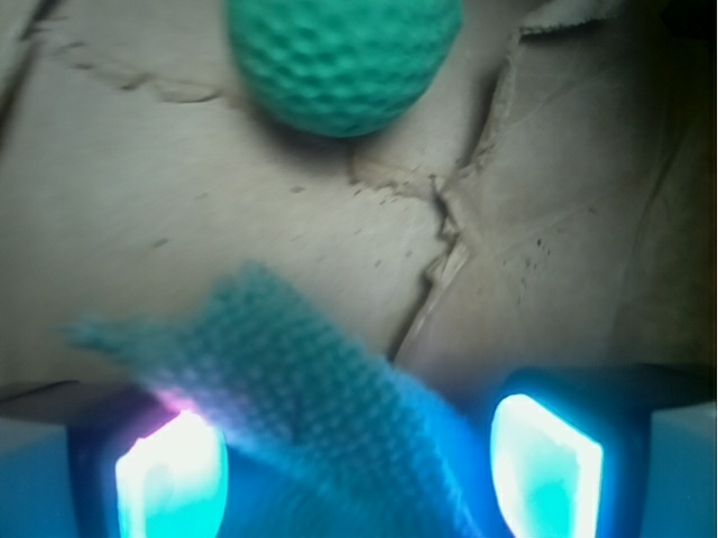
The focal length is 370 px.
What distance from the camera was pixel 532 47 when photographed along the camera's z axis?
0.07 m

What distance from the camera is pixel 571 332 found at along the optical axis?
0.301 ft

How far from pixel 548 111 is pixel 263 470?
4.12 inches

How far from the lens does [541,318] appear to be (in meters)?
0.09

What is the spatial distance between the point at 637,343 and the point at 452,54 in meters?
0.09

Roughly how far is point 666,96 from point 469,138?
55 millimetres

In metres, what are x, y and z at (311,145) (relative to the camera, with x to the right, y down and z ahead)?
(-0.007, -0.029, 0.083)

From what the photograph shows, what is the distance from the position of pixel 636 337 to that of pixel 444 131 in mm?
73

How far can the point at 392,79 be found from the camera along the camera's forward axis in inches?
2.17

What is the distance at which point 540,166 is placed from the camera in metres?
0.09

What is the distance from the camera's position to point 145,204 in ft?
0.25

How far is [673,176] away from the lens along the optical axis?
0.09 m

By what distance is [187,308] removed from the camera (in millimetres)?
77

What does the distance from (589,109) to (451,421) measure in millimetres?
82

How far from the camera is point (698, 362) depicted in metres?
0.08

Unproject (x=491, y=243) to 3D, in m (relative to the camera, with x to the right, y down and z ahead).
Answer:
(0.036, -0.007, 0.088)

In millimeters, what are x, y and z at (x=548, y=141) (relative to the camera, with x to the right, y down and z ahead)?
(49, -31, 84)
